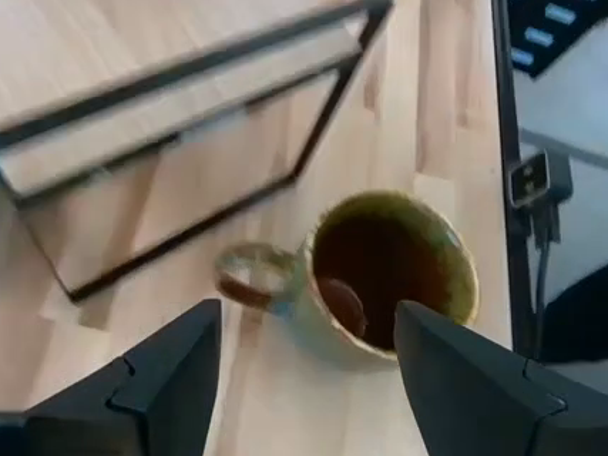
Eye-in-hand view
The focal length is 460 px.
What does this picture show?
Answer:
A greenish-brown mug sits on a light wooden surface, seen from above between the two dark fingers of a gripper.
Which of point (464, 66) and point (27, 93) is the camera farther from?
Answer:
Point (464, 66)
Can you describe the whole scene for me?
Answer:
A glazed green and brown mug sits on a pale wood-grain surface, with two black gripper fingers reaching toward it from the bottom of the view. To the left is a black-framed structure with a light wooden board. At the right, past the dark edge of the surface, a small dark device with a cable hangs near a pale background.
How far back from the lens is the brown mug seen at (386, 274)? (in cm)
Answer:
Roughly 32.7 centimeters
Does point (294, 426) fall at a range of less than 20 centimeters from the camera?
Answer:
No
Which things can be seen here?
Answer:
Mug, wooden surface, black frame with a wooden board, gripper fingers, small dark device with a cable
